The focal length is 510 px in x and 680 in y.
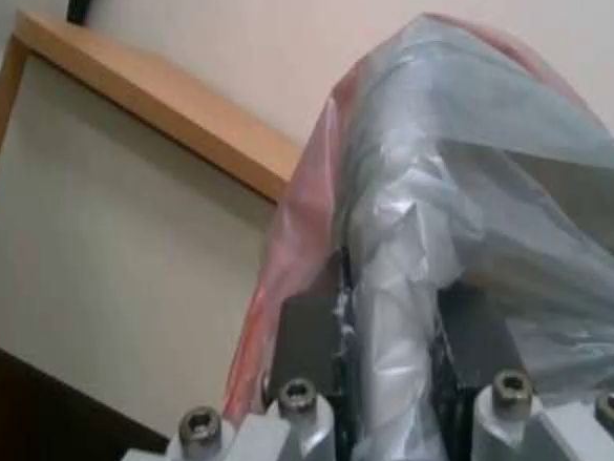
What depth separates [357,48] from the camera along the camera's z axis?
0.655 meters

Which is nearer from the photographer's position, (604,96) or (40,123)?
(40,123)

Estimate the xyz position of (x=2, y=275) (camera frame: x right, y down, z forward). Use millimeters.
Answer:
(-203, 23, 352)

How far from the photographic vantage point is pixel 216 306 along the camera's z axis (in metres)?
0.362

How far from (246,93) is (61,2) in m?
0.218

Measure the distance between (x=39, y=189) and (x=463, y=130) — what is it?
0.985ft

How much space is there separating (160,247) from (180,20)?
14.27 inches

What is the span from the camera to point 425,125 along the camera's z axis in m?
0.138

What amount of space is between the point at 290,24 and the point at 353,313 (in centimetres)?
56.9

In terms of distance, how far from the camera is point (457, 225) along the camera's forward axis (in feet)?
0.432

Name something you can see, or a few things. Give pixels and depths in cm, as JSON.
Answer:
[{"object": "garbage bag", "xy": [510, 207], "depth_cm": 14.3}]

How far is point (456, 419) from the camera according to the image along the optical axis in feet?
0.322

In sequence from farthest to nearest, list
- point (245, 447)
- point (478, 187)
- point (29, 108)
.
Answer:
point (29, 108) > point (478, 187) > point (245, 447)

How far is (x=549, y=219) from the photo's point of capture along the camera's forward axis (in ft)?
0.482

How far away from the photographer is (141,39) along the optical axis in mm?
653

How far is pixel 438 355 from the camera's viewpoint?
0.109m

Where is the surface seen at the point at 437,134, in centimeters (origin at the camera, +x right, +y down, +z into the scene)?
(3.6, -1.9, 13.7)

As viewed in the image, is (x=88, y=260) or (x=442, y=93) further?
(x=88, y=260)
